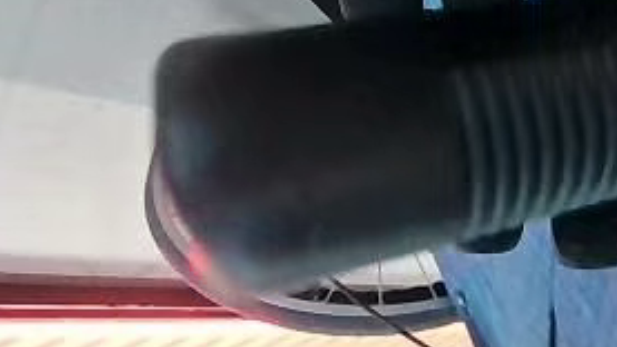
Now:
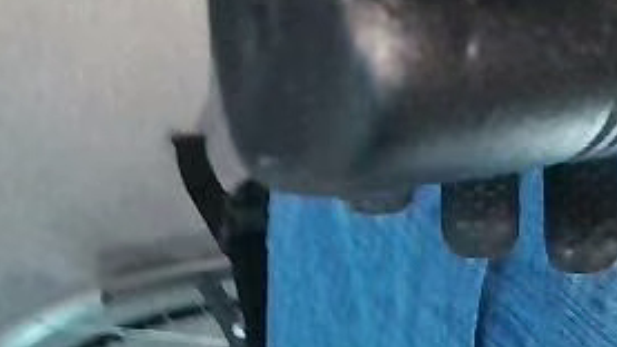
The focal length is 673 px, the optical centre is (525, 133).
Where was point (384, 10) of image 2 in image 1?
moved
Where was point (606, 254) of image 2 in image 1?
moved
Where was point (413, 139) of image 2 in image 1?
on the gripper
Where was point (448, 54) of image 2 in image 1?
moved
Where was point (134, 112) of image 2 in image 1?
out of view
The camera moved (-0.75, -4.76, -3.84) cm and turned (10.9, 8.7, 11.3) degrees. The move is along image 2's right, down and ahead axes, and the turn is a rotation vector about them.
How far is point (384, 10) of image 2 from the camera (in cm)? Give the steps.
Same point in image 1: it moved, so can't triangulate
Estimated depth ≈ 4.8 cm
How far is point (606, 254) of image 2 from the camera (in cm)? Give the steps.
Same point in image 1: it moved, so can't triangulate
Estimated depth ≈ 12.1 cm
